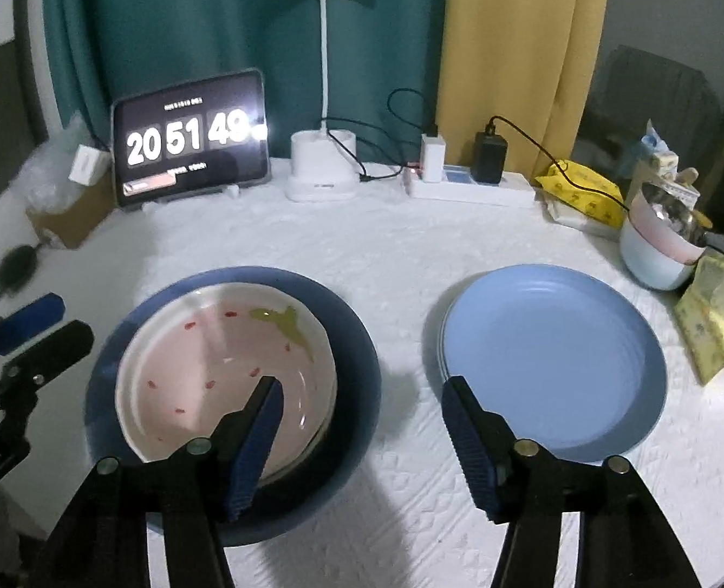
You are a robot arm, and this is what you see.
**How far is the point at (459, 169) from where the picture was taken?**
approximately 45.9 centimetres

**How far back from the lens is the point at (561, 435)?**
approximately 19.4 centimetres

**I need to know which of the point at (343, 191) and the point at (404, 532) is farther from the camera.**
the point at (343, 191)

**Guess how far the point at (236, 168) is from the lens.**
approximately 43.0 centimetres

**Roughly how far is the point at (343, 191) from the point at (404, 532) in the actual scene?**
approximately 39.2 centimetres

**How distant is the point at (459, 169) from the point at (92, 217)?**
approximately 56.1 centimetres

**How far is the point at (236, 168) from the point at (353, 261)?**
approximately 24.1 centimetres

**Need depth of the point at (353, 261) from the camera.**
approximately 34.3 centimetres

